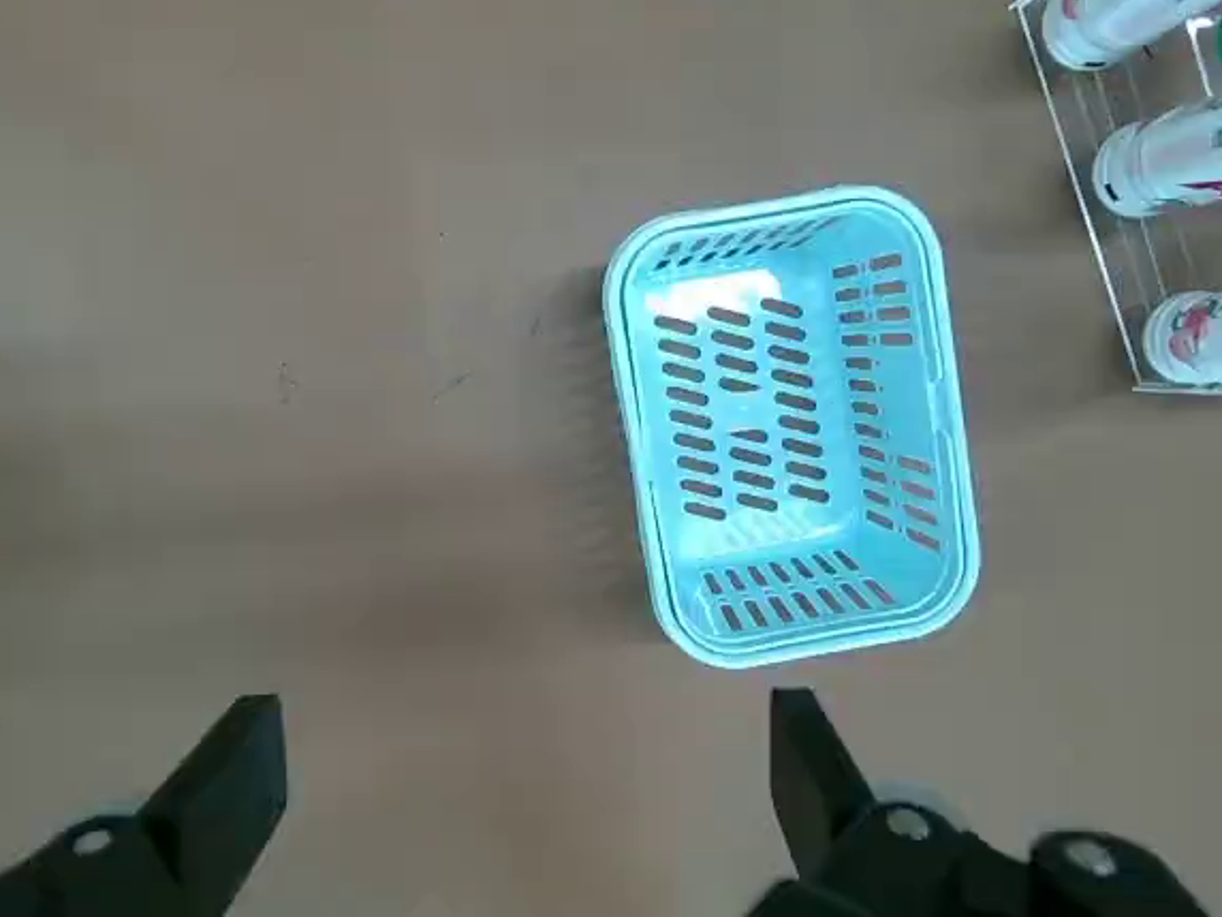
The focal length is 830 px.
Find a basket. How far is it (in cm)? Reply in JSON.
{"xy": [789, 424], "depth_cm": 63.9}
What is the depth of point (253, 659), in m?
0.645
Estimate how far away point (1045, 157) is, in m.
0.633
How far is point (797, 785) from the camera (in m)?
0.121
